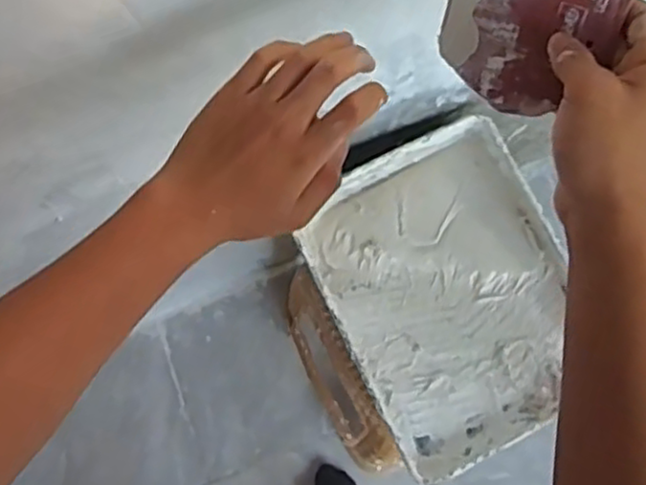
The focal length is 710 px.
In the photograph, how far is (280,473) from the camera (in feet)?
4.113

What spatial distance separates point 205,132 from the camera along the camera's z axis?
1.372 feet

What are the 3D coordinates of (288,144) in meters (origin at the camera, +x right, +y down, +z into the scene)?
(-0.019, -0.056, 0.407)

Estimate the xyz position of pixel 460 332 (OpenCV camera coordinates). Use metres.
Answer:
(0.162, 0.105, 0.838)

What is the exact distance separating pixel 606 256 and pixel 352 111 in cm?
15.4

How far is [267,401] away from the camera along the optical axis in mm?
1291

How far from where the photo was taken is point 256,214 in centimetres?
41.4

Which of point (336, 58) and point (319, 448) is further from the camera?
point (319, 448)

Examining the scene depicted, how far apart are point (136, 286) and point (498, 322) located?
552 mm

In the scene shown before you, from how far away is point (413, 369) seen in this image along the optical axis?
32.67 inches

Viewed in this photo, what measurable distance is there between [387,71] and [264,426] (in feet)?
2.604

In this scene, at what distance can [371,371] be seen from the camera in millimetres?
828

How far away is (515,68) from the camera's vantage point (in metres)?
0.417

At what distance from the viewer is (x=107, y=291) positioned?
14.70 inches

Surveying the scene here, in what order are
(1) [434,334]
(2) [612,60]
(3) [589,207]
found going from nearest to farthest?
(3) [589,207], (2) [612,60], (1) [434,334]

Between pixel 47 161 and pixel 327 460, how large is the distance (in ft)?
2.663

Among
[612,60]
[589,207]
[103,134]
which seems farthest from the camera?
[103,134]

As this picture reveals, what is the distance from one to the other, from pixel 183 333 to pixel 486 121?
0.717m

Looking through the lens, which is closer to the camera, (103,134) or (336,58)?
(336,58)

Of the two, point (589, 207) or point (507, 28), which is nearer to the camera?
point (589, 207)

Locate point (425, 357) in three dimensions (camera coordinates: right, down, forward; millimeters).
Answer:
(119, 133, 833)

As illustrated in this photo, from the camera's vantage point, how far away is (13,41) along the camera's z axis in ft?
1.436

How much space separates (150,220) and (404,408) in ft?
1.668
